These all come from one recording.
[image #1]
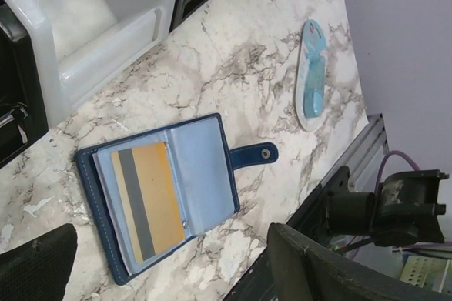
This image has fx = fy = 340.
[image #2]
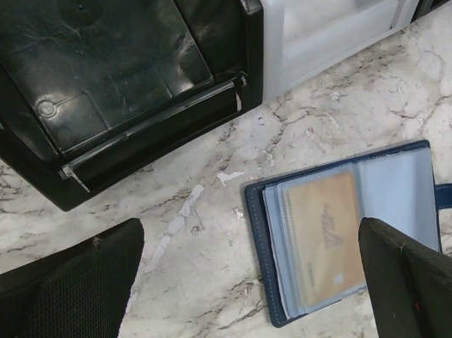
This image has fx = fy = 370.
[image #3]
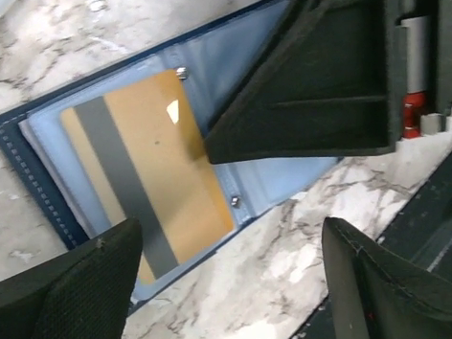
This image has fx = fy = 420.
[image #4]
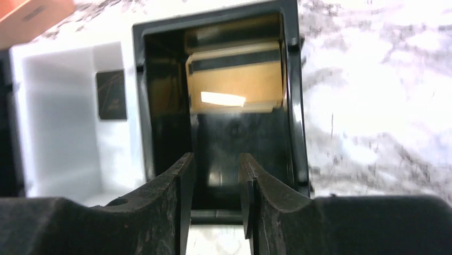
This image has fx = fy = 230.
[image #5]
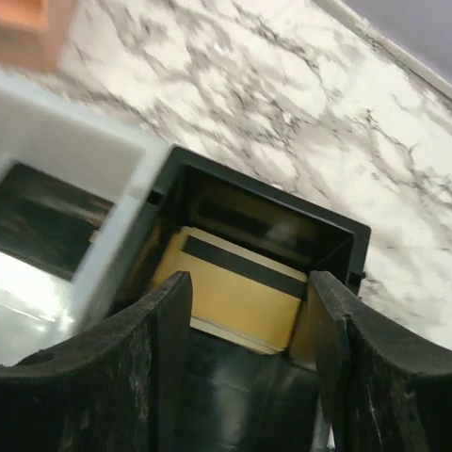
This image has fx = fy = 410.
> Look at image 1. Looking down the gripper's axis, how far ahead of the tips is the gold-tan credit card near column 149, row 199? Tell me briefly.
I'd say 8.0 centimetres.
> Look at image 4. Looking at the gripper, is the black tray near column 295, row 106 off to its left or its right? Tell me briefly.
That's right.
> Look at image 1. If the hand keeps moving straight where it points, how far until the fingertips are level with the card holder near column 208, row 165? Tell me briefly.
13.4 centimetres forward.
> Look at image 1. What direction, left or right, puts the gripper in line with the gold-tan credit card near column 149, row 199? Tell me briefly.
Left, judging by the image.
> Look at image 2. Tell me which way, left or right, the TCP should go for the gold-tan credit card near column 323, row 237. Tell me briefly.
Looks like right.
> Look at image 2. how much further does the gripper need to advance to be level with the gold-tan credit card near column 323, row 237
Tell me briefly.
5.5 centimetres or so.
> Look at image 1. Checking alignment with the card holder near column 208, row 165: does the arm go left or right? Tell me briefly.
Right, judging by the image.
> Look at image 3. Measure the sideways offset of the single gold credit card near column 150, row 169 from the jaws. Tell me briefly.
My estimate is 3.7 centimetres left.
